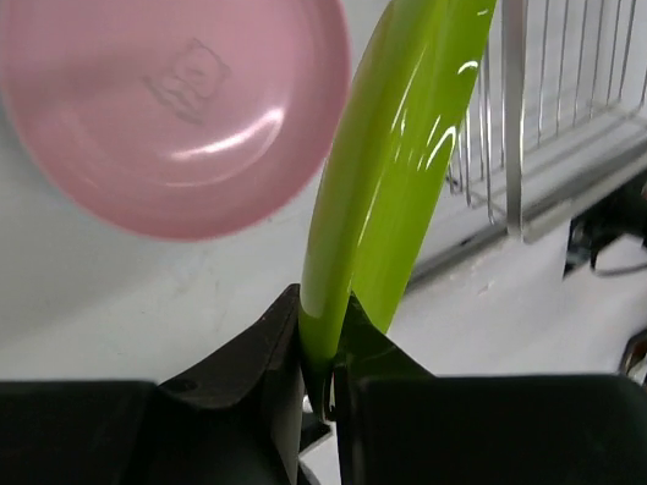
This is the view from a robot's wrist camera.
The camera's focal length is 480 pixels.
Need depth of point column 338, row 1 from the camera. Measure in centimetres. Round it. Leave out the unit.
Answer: 30
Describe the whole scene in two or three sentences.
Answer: A dark gripper at the bottom of the view is holding a shiny, bright green object upright. Behind it, a round pink dish with a faint drawing on it rests on a pale surface. A white wire rack stands at the upper right, with some dark items near the right edge.
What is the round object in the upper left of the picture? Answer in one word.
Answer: Plate
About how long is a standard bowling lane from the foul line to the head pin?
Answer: It is 60 feet long, or about 18 metres.
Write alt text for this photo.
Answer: A black gripper holds a glossy green object near a pink dish and a white wire rack.
